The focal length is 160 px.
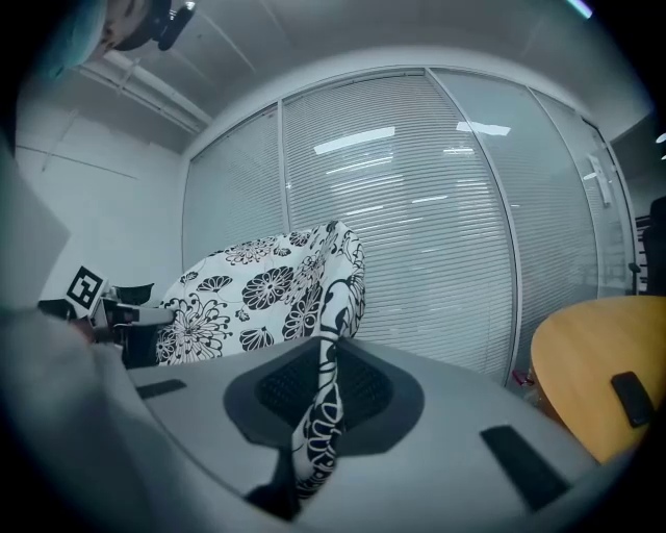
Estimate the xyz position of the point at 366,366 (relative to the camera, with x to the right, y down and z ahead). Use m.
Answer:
(0.016, 0.052, 0.070)

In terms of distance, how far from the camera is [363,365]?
0.07 meters

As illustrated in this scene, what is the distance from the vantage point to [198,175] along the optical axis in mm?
444

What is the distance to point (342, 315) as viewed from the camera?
0.10 metres

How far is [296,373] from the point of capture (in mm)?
73

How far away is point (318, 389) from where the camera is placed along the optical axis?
0.09 metres

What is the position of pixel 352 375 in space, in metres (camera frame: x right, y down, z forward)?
(0.011, 0.065, 0.079)

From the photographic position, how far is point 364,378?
7.0cm

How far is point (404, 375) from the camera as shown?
5.7cm

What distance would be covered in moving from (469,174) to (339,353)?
399 millimetres

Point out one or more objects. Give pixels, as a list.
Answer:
- cloth (317, 411)

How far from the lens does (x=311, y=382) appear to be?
0.09 metres
